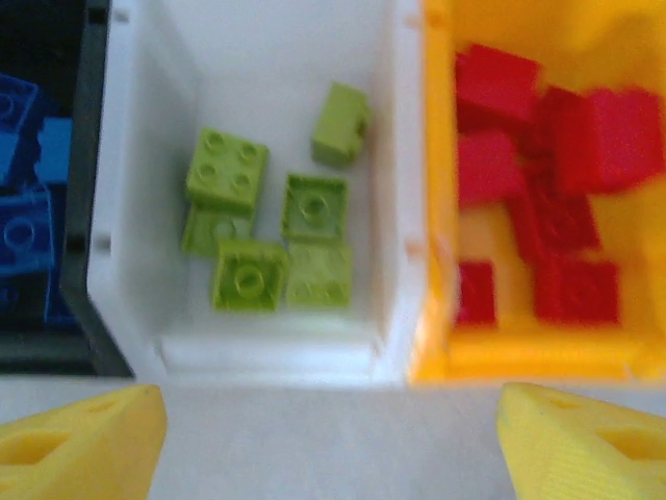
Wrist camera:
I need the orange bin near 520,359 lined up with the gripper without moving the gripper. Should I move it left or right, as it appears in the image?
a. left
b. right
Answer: a.
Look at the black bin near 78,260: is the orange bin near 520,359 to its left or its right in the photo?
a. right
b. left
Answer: a.
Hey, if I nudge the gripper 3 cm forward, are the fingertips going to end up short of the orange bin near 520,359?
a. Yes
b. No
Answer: a.
